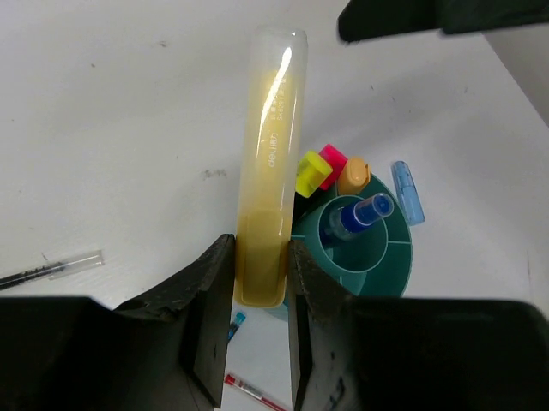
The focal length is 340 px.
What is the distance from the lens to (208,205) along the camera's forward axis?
354mm

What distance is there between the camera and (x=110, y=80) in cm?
35.8

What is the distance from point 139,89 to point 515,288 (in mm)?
538

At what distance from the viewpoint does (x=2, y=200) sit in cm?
29.7

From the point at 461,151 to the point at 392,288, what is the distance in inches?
11.78

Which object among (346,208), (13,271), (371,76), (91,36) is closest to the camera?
(346,208)

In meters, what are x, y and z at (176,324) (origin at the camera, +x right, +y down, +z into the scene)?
(-0.018, 0.021, 0.061)

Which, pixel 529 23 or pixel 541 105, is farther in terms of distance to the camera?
pixel 541 105

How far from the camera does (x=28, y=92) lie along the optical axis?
0.329 meters

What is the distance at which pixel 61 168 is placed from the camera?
0.320 m

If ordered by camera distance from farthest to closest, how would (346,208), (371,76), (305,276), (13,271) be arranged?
(371,76) > (13,271) > (346,208) > (305,276)

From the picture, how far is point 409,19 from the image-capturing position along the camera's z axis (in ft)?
0.586

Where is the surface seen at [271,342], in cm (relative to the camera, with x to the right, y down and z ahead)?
(-0.3, 13.4, 33.6)

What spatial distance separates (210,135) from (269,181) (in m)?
0.256

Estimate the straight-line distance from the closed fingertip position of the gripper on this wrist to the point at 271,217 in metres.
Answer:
0.017

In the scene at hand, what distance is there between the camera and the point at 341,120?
43.9 cm

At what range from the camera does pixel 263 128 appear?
13.8 cm

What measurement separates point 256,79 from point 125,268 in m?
0.245

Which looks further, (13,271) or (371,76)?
(371,76)

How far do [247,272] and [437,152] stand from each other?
42.7 centimetres

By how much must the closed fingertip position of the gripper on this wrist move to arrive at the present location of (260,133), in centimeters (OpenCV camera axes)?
(0.0, -4.8, -1.1)

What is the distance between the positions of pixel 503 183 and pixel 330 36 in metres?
0.338

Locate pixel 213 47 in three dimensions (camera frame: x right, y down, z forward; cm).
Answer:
(-7.5, -19.7, 40.9)

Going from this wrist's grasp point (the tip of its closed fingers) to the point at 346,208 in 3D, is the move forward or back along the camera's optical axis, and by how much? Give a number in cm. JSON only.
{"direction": "forward", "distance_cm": 11.0}

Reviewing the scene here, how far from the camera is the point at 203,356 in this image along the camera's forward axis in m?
0.084

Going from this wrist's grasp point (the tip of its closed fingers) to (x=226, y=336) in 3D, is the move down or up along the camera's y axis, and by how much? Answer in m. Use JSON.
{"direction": "down", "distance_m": 0.030}

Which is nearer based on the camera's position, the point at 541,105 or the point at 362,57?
the point at 362,57
